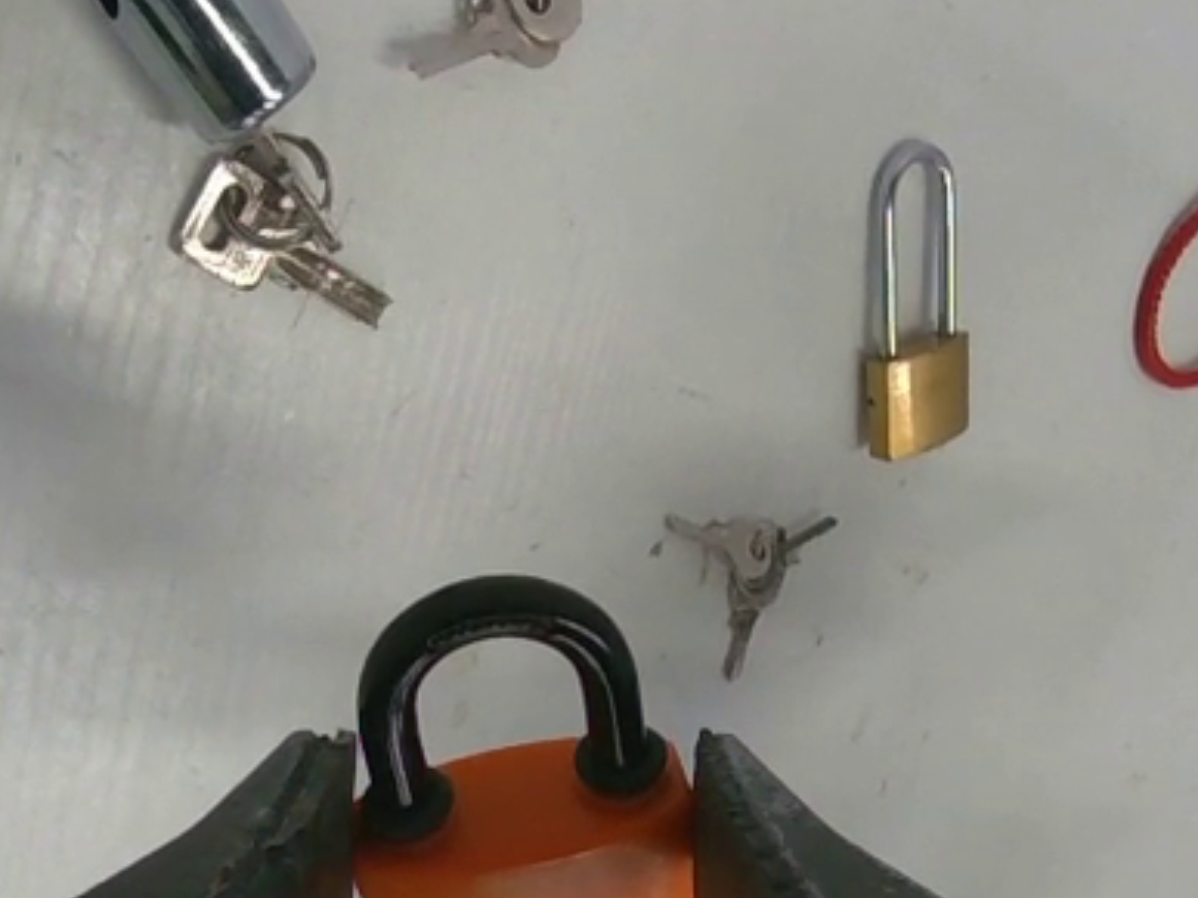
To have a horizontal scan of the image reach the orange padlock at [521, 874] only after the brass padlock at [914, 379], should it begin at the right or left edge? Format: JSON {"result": "right"}
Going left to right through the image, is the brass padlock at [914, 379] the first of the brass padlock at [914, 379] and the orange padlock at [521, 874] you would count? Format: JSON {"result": "no"}
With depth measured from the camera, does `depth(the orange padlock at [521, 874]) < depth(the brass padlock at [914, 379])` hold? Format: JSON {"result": "yes"}
